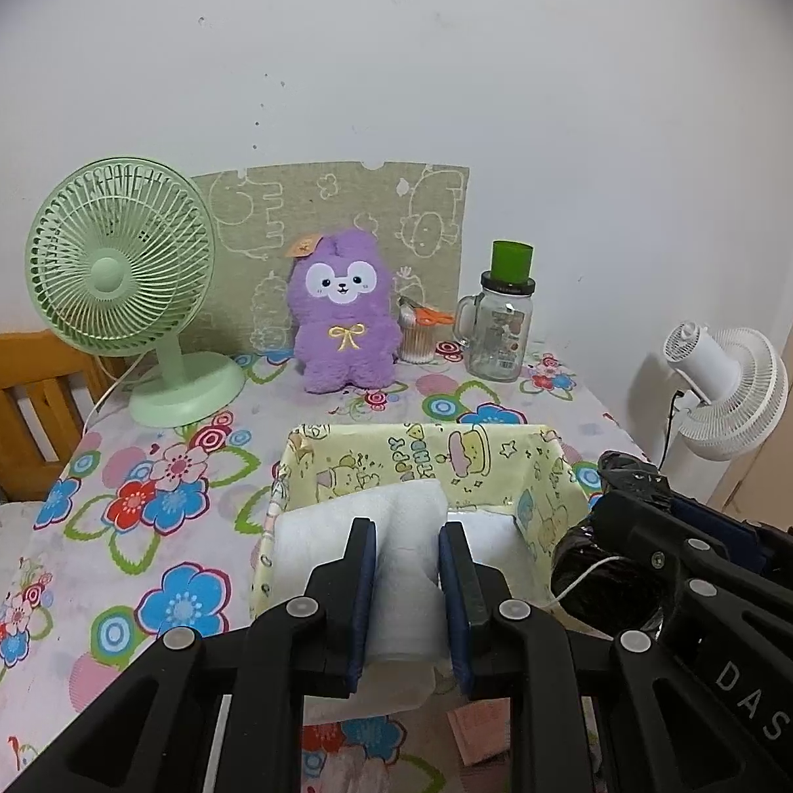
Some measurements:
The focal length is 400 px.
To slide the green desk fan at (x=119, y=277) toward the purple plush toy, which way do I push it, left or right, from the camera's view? Right
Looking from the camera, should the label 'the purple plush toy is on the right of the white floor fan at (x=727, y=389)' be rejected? Yes
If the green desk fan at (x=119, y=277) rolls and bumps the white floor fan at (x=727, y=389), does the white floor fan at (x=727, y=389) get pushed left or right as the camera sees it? Right
